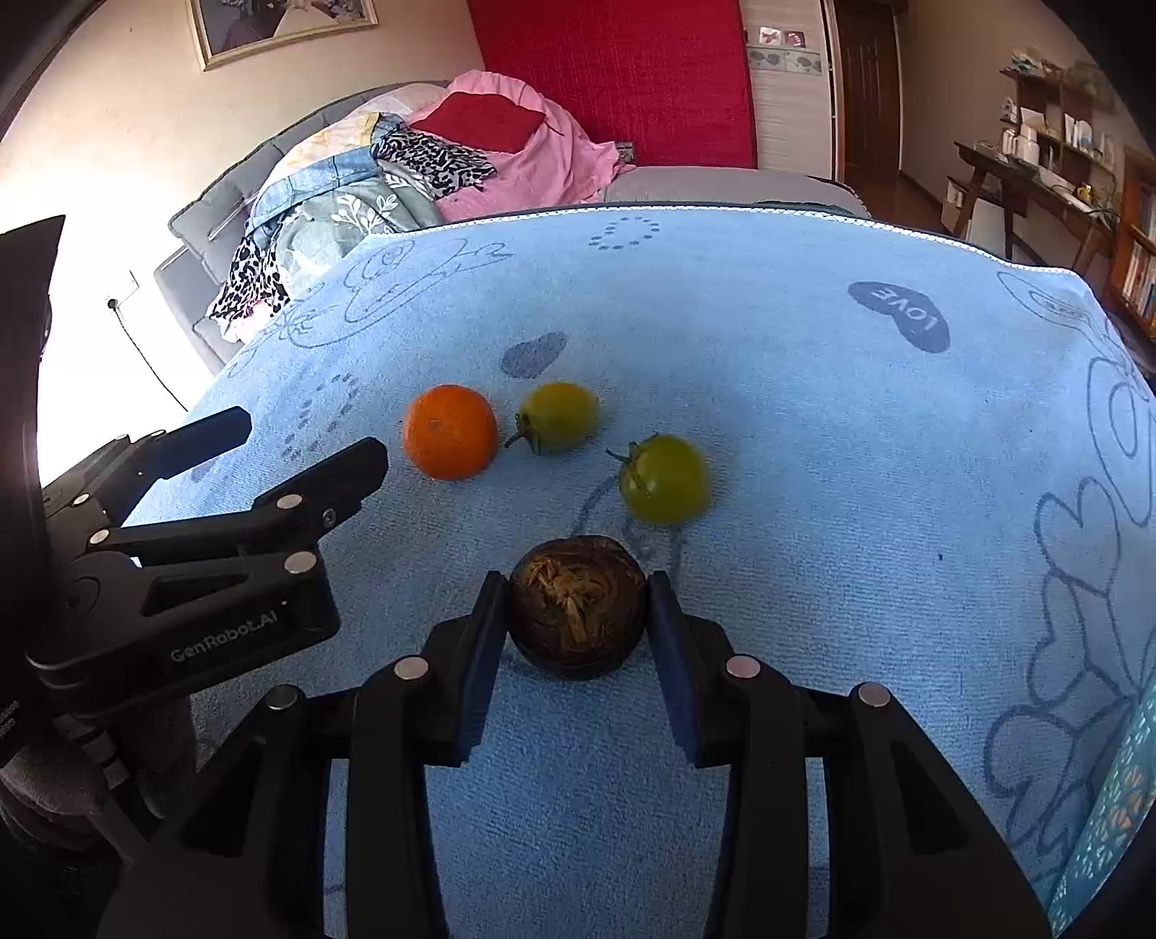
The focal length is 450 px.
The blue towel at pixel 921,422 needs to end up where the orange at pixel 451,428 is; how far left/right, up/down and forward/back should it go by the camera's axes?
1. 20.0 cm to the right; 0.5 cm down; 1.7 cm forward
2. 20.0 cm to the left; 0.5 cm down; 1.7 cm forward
2.
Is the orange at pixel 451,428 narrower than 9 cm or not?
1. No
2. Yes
2.
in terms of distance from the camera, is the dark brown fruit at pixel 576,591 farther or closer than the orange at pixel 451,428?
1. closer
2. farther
1.
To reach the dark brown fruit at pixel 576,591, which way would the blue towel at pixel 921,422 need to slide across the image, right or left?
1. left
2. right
1.
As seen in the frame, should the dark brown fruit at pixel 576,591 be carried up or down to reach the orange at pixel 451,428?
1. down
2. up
2.
